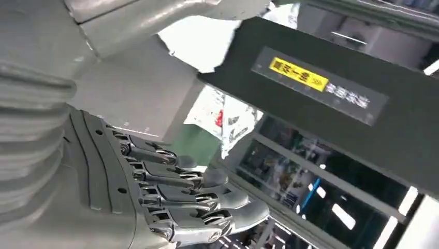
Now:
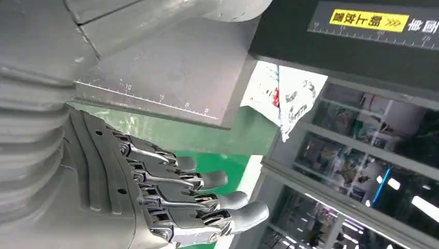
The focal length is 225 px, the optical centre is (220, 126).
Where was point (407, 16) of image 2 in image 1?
[327, 80]
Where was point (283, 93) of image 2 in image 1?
[227, 116]
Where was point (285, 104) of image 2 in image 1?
[227, 126]
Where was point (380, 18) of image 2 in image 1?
[308, 75]
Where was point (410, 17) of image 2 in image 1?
[328, 81]
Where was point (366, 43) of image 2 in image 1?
[295, 94]
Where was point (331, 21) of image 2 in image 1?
[271, 67]
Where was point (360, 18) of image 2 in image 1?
[294, 71]
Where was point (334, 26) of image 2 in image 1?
[273, 72]
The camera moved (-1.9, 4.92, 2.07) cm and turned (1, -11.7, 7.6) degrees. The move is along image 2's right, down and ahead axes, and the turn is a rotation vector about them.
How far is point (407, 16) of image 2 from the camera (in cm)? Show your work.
In image 1: (327, 80)
Lens distortion: small
Corrected for the turn = (327, 80) rotated by (-1, 11.7, -7.6) degrees = (381, 60)
Parallax in y = 60 - 16 = 44 px
Pixels from centre = 60 - 126 = -66 px
Depth = (focal length * move down - pixels from centre * move ahead) / parallax = (225 * 4.92 - (-66) * 2.07) / 44 = (1107 - (-136.62)) / 44 = 1243.62 / 44 = 28.3 cm
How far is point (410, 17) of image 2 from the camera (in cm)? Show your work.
In image 1: (328, 81)
Lens distortion: small
Corrected for the turn = (328, 81) rotated by (-1, 11.7, -7.6) degrees = (383, 61)
Parallax in y = 61 - 17 = 44 px
Pixels from centre = 61 - 126 = -65 px
Depth = (focal length * move down - pixels from centre * move ahead) / parallax = (225 * 4.92 - (-65) * 2.07) / 44 = (1107 - (-134.55)) / 44 = 1241.55 / 44 = 28.2 cm
